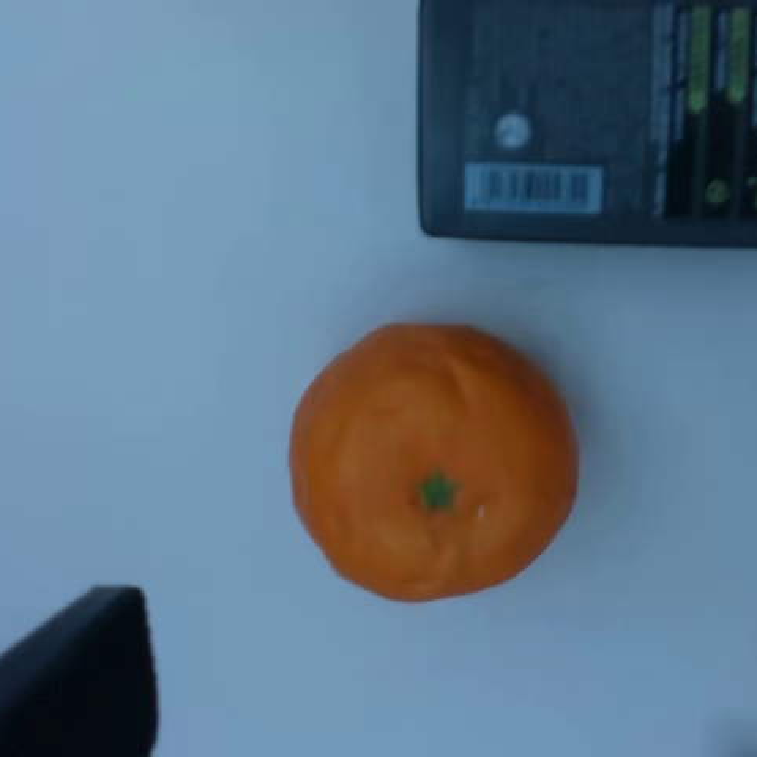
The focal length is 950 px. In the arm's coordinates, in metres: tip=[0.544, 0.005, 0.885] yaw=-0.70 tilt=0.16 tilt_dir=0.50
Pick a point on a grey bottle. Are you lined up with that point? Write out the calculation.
Grey bottle: pixel (631, 119)
Going straight down, the gripper lands at: (456, 399)
Gap right in the image: about 0.045 m
Gap up in the image: about 0.065 m
Image right, in the arm's axes = (cos(yaw), sin(yaw)) = (cos(-0.70), sin(-0.70)) = (0.765, -0.644)
Image up, in the arm's axes = (-sin(yaw), cos(yaw)) = (0.644, 0.765)
Move = gap right * image right + gap up * image up = 0.045 * (0.765, -0.644) + 0.065 * (0.644, 0.765) = (0.076, 0.021) m
Target = tip + move = (0.544, 0.005) + (0.076, 0.021) = (0.620, 0.026) m
Length of the move = sqrt(0.076^2 + 0.021^2) = 0.079 m
Lined up (within 0.02 m)? 0.079 >= 0.02, so no
